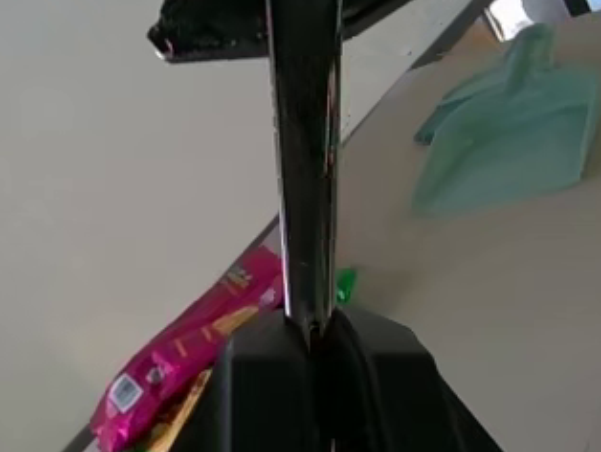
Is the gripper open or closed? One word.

Closed

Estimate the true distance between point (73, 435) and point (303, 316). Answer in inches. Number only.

29

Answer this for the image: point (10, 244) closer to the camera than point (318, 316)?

no

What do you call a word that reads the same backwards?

A palindrome

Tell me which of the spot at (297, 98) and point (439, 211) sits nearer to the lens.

spot at (297, 98)

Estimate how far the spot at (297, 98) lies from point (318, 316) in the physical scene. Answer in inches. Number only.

1

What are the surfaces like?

They are plain, pale surfaces, with a dark edge running diagonally between them.

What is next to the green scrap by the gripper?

A shiny pink packet

